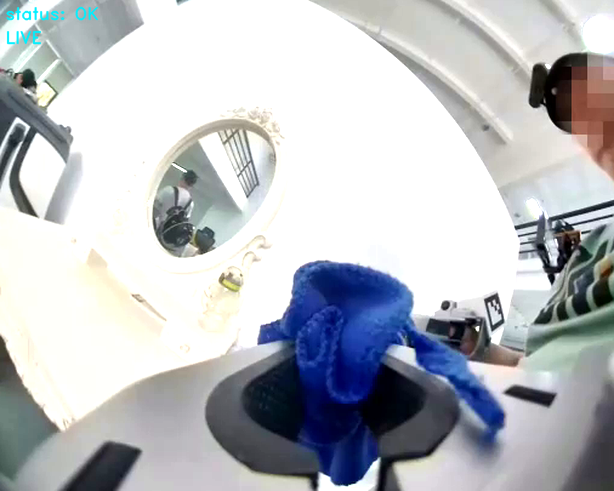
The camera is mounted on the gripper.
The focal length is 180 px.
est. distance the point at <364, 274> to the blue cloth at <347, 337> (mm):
33
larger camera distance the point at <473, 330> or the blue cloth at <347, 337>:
point at <473, 330>
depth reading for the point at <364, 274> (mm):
89
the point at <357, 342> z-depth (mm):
78
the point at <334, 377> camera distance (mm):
79
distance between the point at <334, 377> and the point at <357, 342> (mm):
23
